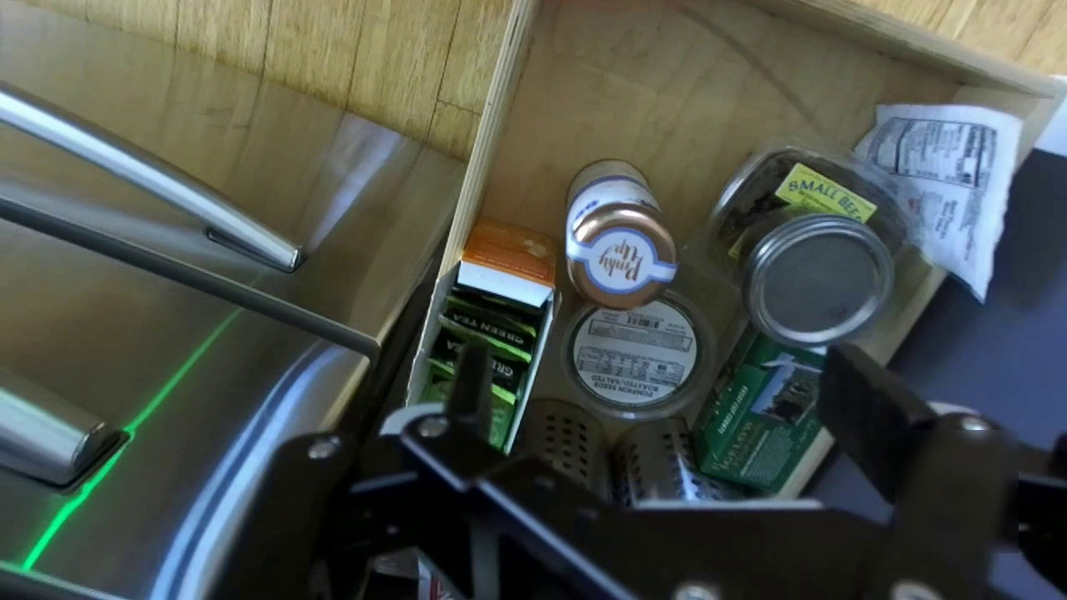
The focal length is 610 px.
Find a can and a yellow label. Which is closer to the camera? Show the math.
Can: at (620, 242), depth ≈ 35.7 cm
Yellow label: at (809, 190), depth ≈ 41.3 cm
Comparison: 35.7 < 41.3
Answer: can
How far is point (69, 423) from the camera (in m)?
0.28
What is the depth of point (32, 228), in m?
0.42
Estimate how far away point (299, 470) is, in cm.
10.2
